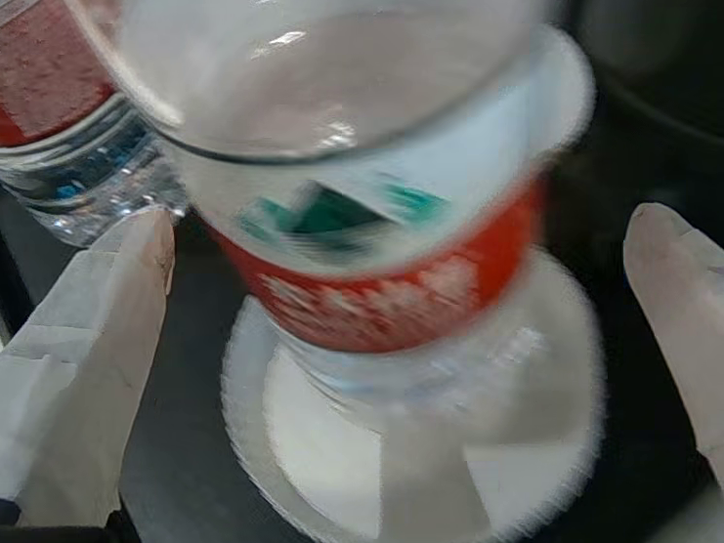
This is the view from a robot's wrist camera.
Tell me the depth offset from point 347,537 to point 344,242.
-0.067m.
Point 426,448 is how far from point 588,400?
0.049m.
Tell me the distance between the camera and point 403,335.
0.140m.
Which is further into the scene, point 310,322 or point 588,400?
Point 588,400.
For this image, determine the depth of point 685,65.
0.198m.
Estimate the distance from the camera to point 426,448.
0.187m.
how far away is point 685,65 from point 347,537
0.173m.
